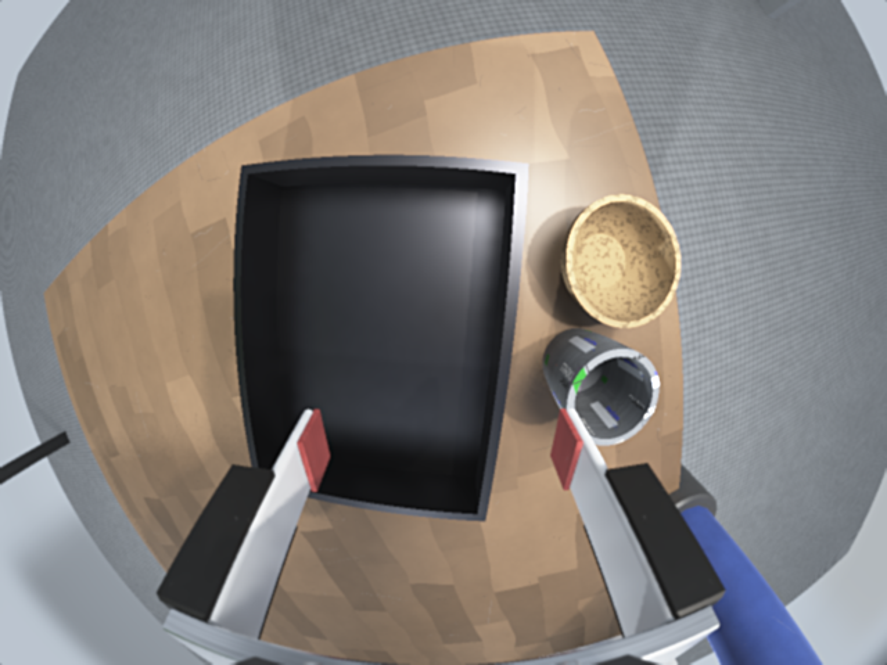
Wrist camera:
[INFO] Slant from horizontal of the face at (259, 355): 90 deg
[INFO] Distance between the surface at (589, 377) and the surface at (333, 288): 0.19 meters
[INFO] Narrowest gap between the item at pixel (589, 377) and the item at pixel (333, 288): 0.03 meters
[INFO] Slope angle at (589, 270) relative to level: 1 deg
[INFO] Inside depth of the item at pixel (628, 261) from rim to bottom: 0.04 meters
